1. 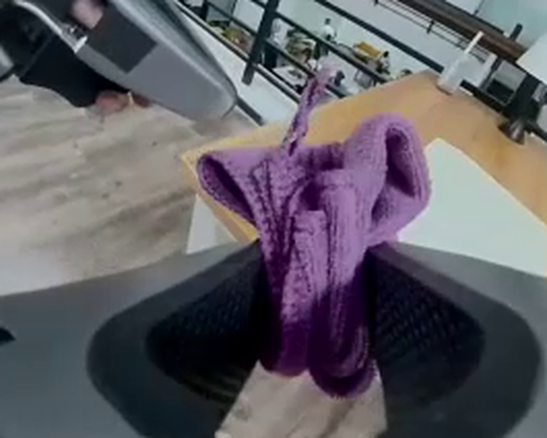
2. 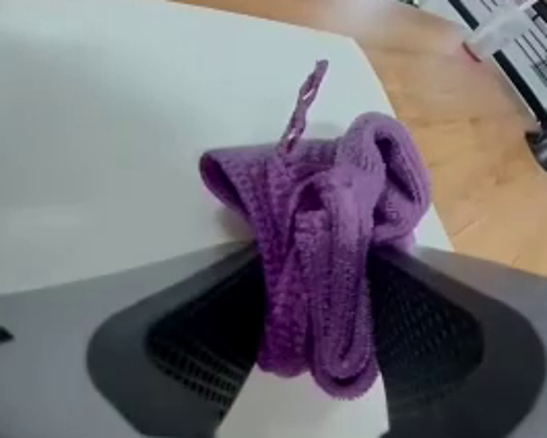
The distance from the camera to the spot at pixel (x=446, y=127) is 33.8 centimetres.
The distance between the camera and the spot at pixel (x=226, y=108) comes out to 13.7 centimetres.
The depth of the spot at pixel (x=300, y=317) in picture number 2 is 10.7 centimetres.
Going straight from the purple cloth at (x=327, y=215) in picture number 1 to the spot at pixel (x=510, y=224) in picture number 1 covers 42.5 centimetres.
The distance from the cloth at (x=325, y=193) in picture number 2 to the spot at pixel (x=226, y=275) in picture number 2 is 4.0 centimetres.
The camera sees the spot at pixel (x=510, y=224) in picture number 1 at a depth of 38.1 centimetres.
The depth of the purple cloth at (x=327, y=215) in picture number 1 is 9.3 centimetres.
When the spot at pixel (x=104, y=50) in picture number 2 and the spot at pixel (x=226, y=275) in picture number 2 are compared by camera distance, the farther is the spot at pixel (x=104, y=50) in picture number 2.
